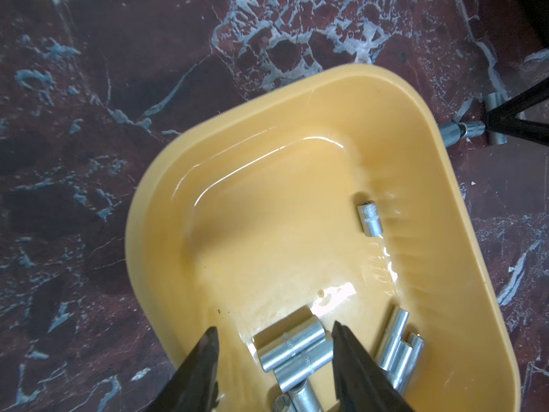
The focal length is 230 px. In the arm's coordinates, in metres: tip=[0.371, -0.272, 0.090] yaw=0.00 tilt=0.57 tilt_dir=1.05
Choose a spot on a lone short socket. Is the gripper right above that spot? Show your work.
Lone short socket: at (371, 219)
Spot straight below the gripper: (247, 285)
Gap right in the image ≈ 0.093 m
Gap up in the image ≈ 0.042 m
Image right, in the arm's axes = (cos(yaw), sin(yaw)) = (cos(0.00), sin(0.00)) = (1.000, 0.000)
Image up, in the arm's axes = (-sin(yaw), cos(yaw)) = (0.000, 1.000)
Move = gap right × image right + gap up × image up = 0.093 × (1.000, 0.000) + 0.042 × (0.000, 1.000) = (0.093, 0.042) m
Target = tip + move = (0.371, -0.272) + (0.093, 0.042) = (0.464, -0.230) m
Distance to move = √(0.093² + 0.042²) = 0.102 m
Lined up (within 0.02 m)? 0.102 ≥ 0.02, so no
